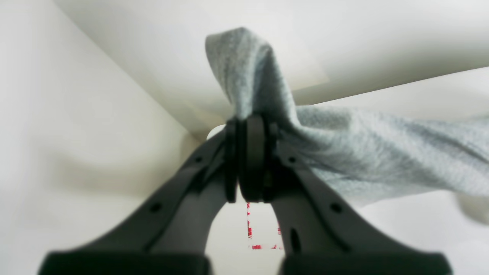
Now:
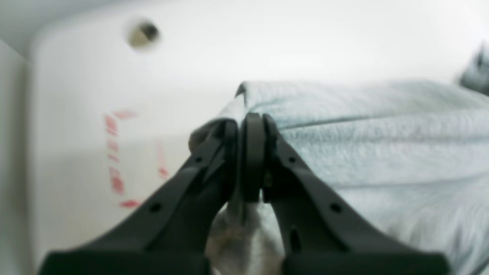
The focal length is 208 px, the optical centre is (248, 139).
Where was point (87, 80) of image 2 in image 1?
hidden
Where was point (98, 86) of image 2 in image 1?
hidden
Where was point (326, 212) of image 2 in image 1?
on the gripper
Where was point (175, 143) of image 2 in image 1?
hidden
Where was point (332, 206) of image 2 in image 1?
on the gripper
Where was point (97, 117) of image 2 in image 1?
hidden
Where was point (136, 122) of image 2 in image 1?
hidden
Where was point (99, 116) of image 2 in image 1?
hidden
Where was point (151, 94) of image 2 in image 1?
hidden
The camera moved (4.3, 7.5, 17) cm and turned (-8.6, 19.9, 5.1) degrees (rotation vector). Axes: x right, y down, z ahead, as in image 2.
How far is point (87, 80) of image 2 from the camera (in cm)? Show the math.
In image 1: hidden, so can't triangulate
Estimated depth: about 42.2 cm
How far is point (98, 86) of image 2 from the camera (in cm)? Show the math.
In image 1: hidden, so can't triangulate
Estimated depth: about 41.3 cm
